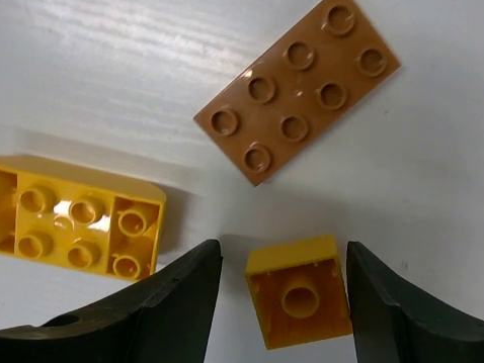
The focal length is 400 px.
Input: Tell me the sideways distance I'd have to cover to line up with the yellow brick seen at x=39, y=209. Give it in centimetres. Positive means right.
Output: -7.8
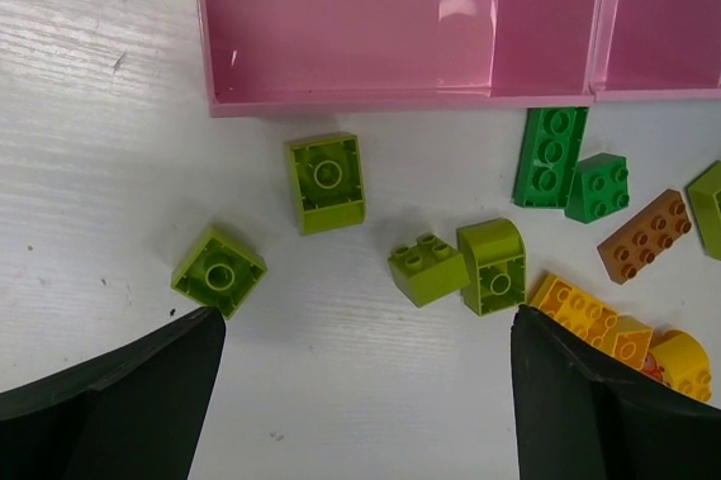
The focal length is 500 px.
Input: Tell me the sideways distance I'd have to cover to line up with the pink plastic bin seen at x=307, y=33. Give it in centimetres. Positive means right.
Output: -2.2
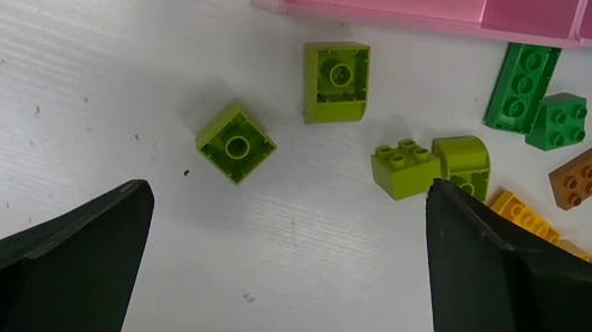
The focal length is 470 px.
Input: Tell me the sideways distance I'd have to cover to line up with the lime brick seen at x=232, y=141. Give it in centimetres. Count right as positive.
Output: -2.6
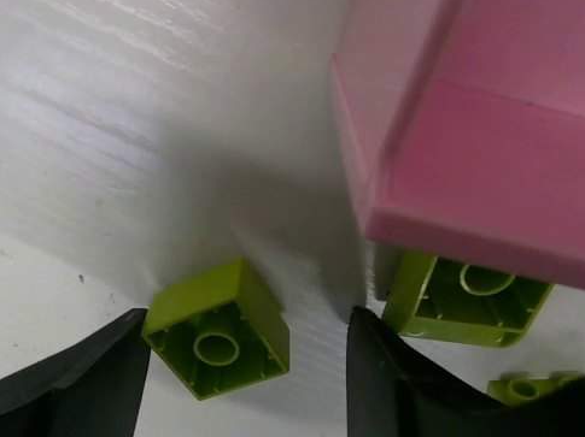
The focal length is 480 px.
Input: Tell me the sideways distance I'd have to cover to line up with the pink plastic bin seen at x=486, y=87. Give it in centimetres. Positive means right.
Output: +6.0
